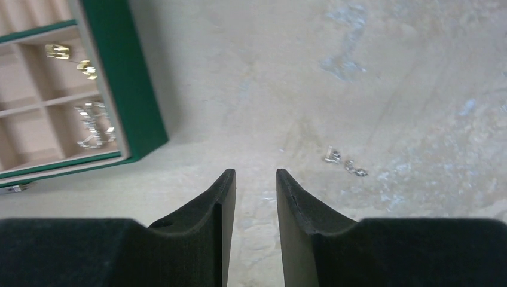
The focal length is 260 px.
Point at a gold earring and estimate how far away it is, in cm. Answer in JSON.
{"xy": [57, 51], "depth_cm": 17.4}
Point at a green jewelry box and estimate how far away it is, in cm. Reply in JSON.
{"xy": [46, 88], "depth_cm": 18.0}
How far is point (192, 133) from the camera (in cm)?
23.3
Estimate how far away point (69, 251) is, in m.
0.031
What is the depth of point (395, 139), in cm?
22.6
